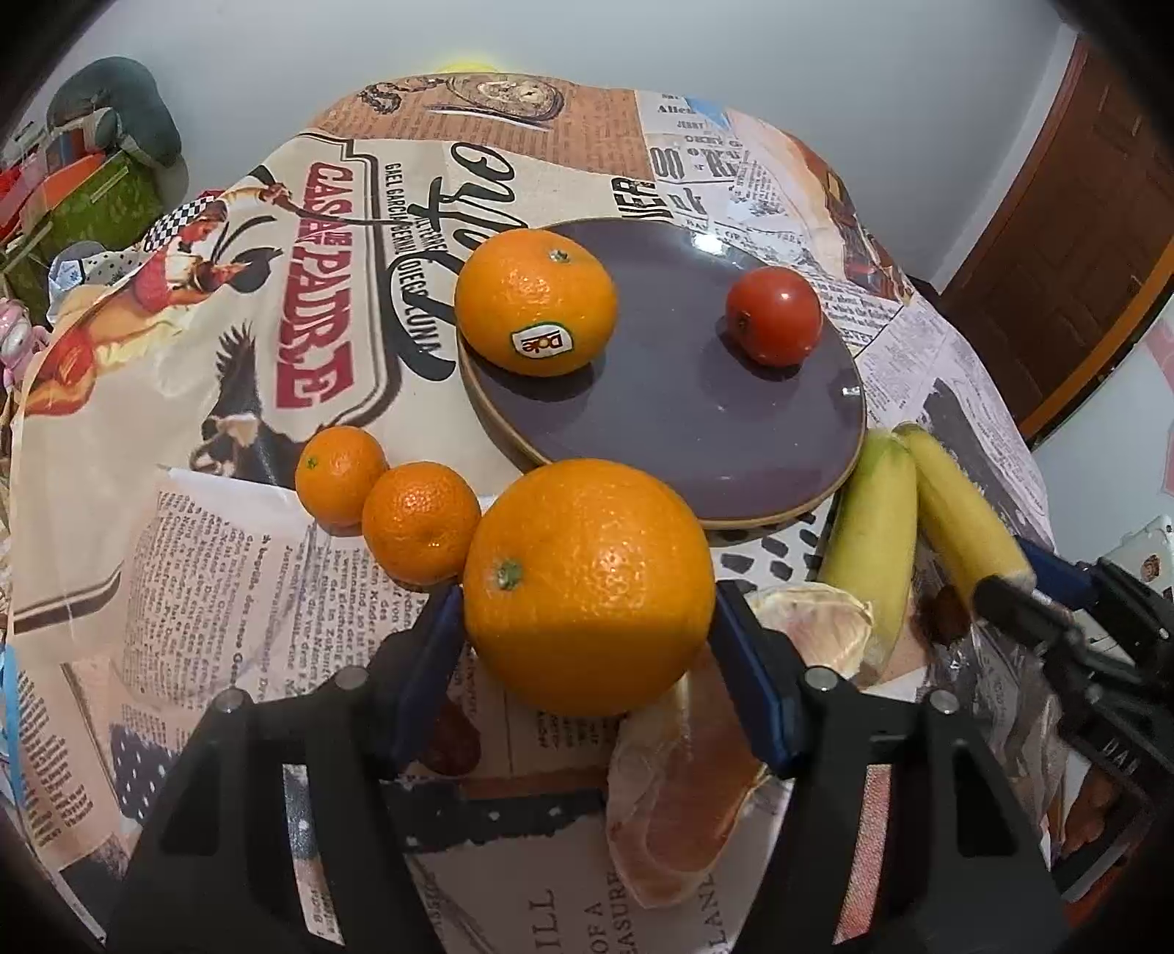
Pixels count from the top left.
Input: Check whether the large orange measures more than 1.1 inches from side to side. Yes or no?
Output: yes
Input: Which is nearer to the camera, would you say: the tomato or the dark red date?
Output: the dark red date
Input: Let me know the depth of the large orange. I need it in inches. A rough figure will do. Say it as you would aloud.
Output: three inches
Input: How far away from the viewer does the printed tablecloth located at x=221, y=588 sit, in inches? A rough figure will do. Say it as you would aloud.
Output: four inches
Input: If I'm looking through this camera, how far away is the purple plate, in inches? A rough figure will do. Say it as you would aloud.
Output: seven inches
